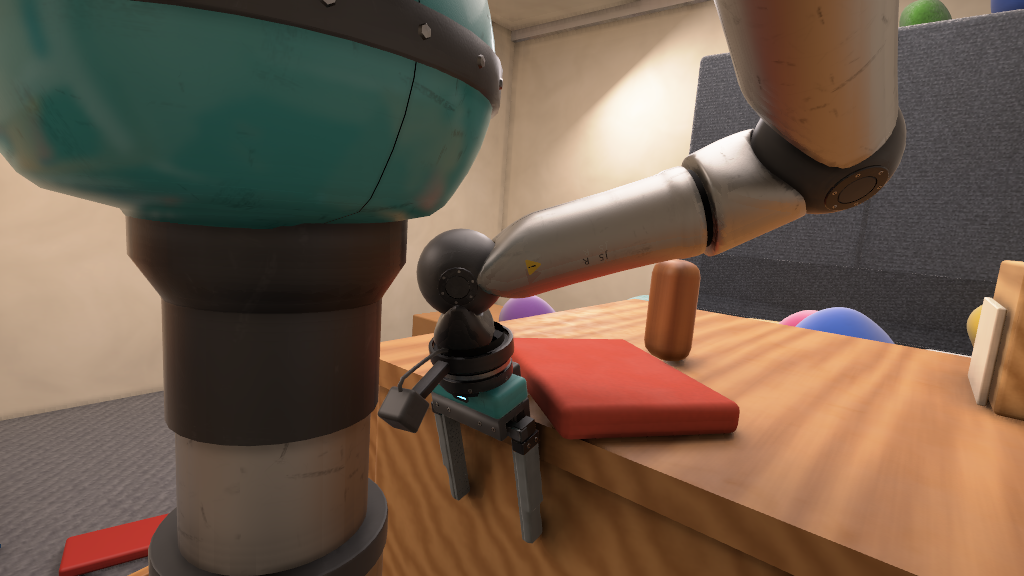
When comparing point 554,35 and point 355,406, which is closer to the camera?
point 355,406

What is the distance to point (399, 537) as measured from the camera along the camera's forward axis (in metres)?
0.580

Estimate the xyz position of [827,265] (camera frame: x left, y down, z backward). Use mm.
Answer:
(-1450, -103, -2262)

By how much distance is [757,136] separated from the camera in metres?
0.338

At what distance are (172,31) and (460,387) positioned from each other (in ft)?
0.974

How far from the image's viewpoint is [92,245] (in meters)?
2.287

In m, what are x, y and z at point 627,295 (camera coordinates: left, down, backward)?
(-0.866, 0.056, -3.689)

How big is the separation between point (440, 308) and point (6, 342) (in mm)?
2757

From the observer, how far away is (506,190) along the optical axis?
172.66 inches

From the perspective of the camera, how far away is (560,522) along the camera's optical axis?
426 millimetres

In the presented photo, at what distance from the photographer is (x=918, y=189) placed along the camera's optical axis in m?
2.043

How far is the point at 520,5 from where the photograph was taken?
3.663m

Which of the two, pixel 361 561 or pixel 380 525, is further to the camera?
pixel 380 525

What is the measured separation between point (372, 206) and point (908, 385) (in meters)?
0.697

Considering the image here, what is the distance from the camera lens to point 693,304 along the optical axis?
1.994 feet

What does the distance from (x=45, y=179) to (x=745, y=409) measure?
51.9cm

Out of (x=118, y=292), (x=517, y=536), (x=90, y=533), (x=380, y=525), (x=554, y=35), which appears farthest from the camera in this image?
(x=554, y=35)

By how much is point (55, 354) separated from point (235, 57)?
9.620 ft

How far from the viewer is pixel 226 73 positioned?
0.138m

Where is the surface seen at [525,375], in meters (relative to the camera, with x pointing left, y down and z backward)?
(-0.013, 0.085, -0.476)

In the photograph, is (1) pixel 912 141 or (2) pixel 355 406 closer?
(2) pixel 355 406

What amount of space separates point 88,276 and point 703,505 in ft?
9.462

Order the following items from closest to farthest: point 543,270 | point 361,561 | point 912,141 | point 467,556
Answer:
1. point 361,561
2. point 543,270
3. point 467,556
4. point 912,141
